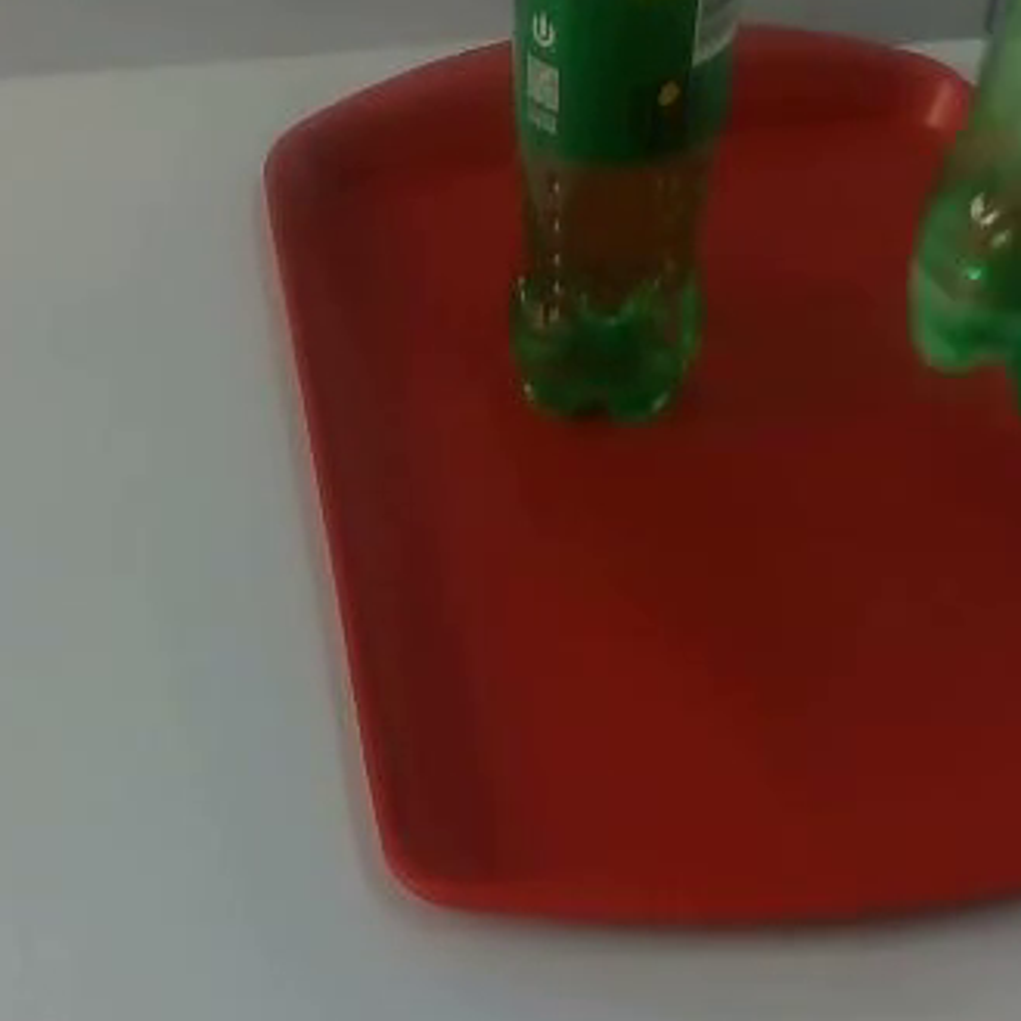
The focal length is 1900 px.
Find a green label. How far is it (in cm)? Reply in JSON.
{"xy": [609, 29], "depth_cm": 48.2}
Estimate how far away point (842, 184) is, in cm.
66.7
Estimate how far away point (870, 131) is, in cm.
68.6
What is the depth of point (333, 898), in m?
0.478
